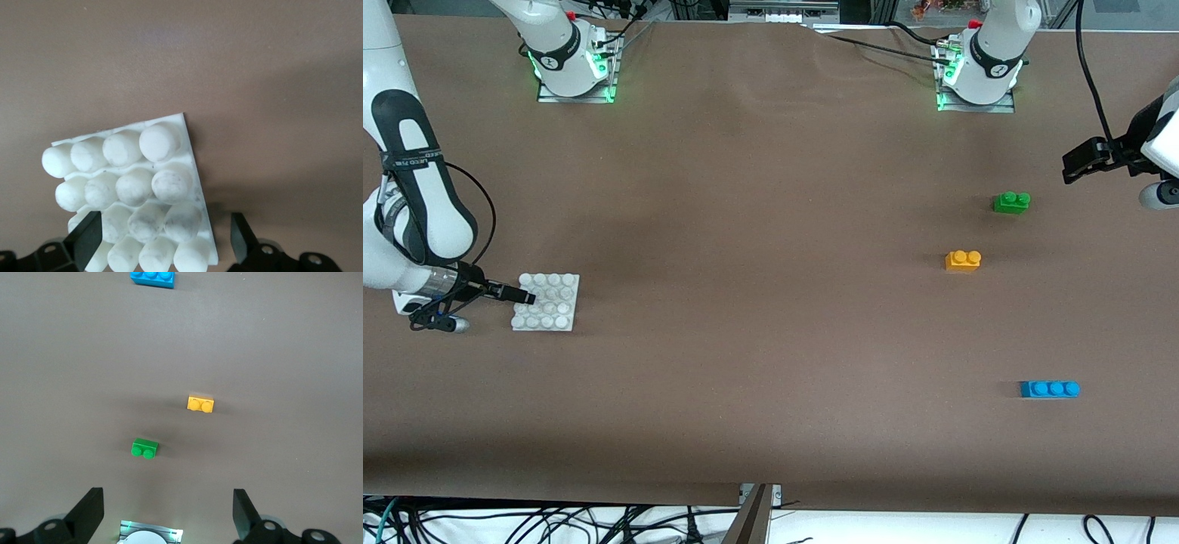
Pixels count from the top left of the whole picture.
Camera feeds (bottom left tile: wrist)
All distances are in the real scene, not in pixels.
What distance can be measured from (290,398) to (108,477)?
0.562 metres

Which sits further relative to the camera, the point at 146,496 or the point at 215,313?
the point at 146,496

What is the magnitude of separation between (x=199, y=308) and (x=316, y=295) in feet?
0.888

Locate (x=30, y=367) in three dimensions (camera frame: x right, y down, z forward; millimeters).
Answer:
(-404, -115, 575)

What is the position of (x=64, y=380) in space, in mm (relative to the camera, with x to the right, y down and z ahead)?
(-317, -78, 583)

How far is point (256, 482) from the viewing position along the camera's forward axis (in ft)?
2.114

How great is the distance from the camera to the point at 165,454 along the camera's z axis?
2.070 feet

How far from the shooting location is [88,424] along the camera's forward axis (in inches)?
24.19

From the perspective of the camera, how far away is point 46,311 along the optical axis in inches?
21.09

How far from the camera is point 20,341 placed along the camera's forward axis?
0.558 meters

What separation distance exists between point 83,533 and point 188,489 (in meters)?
0.568

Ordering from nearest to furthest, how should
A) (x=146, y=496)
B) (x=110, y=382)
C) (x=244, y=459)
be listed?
1. (x=110, y=382)
2. (x=244, y=459)
3. (x=146, y=496)

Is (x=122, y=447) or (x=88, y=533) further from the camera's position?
(x=122, y=447)

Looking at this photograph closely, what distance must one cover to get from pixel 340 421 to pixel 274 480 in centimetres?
24.1

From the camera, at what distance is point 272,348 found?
540 mm

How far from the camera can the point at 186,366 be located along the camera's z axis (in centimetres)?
56.1

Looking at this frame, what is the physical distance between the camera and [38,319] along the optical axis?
542 mm
